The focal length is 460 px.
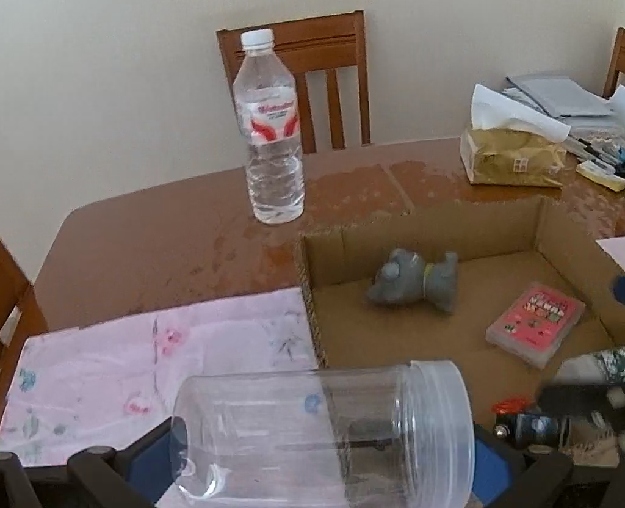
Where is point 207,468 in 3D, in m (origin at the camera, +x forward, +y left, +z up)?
(0.121, 0.031, -0.062)

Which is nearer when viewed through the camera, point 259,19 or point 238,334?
point 238,334

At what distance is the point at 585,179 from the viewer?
22.29 inches

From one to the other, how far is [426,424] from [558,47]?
1560 millimetres

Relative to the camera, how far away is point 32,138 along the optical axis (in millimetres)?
1133

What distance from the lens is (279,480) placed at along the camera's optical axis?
11.8cm

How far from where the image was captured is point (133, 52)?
3.536ft

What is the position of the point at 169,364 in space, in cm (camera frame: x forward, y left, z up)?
(36.6, 12.3, -9.2)

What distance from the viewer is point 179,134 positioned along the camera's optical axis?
1.24 meters

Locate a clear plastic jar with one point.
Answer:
(320, 441)

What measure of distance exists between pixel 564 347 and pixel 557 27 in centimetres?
135.2

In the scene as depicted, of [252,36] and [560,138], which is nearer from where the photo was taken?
[252,36]

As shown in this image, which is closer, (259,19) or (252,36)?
(252,36)

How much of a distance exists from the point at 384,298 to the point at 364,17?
41.13 inches

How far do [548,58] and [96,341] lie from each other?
1.51m

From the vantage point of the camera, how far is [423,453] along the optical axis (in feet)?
0.38

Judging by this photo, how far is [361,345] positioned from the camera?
350mm

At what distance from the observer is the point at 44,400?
0.34 m
